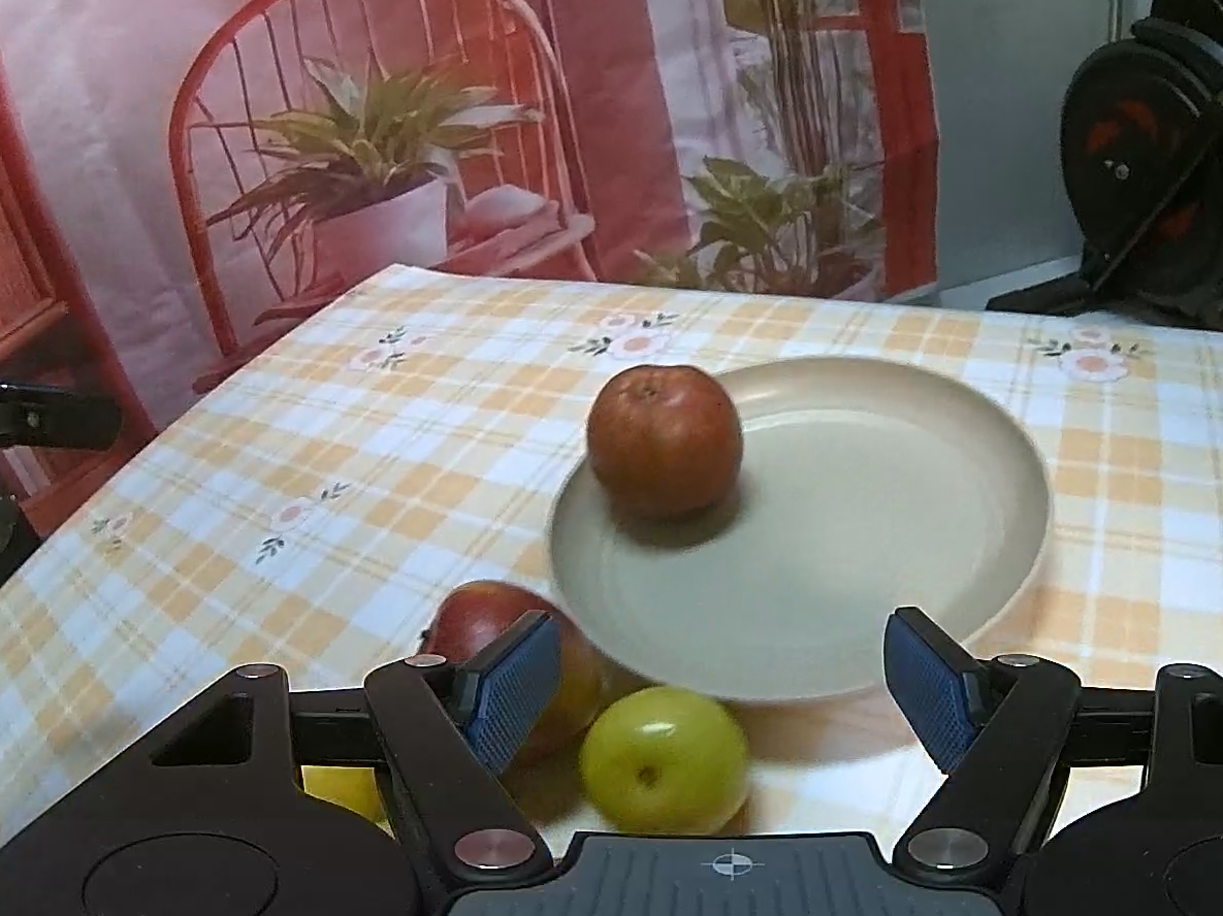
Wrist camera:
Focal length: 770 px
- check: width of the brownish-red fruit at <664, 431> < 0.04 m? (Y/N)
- N.
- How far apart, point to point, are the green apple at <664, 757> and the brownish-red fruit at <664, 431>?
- 0.136 m.
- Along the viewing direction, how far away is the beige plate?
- 0.321 m.
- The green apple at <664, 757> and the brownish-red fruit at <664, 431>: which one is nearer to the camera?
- The green apple.
